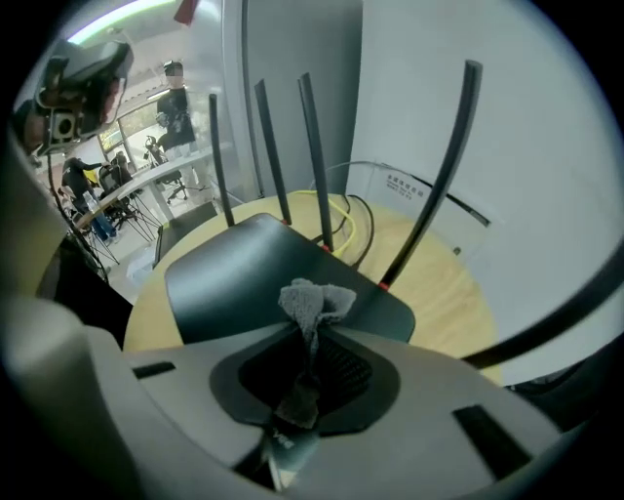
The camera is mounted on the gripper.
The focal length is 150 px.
<question>which is nearer, point (335,332) or point (352,284)
Reply in plain English.</question>
<answer>Point (335,332) is closer to the camera.</answer>
<question>Estimate how far from the lens point (241,187) is. Reply in plain English.</question>
<answer>Around 0.374 meters.</answer>
<question>How far back from the lens is point (341,122)? Reply in plain English.</question>
<answer>It's about 0.479 meters away.</answer>
<question>I want to know how far point (244,146) is from the camera. Reply in plain English.</question>
<answer>It's 0.302 meters away.</answer>
<question>How far from point (335,332) is point (244,146)? Reply in plain English.</question>
<answer>It's about 0.415 meters.</answer>
